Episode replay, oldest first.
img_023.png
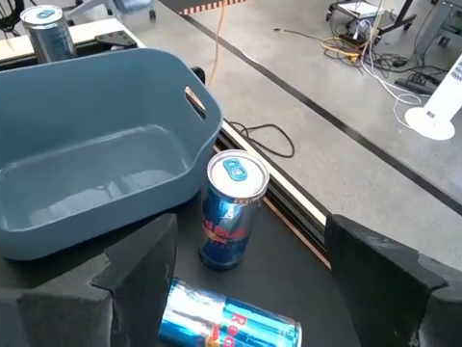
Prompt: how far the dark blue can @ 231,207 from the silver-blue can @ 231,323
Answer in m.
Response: Straight line: 0.098 m.

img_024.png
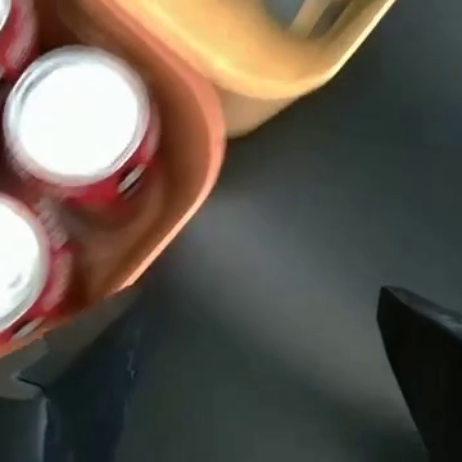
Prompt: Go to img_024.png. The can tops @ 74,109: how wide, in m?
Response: roughly 0.059 m

